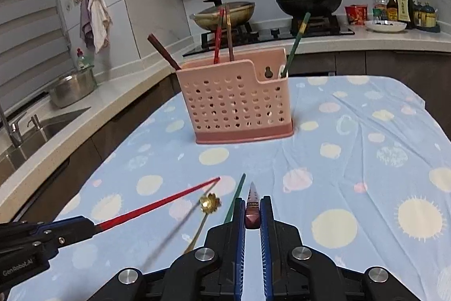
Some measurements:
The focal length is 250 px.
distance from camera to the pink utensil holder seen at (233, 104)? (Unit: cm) 41.3 cm.
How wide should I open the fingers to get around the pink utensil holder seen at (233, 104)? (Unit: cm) 18.1 cm.
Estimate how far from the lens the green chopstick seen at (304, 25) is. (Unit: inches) 14.9 in.
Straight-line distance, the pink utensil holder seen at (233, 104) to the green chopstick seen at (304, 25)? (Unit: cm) 18.3 cm.
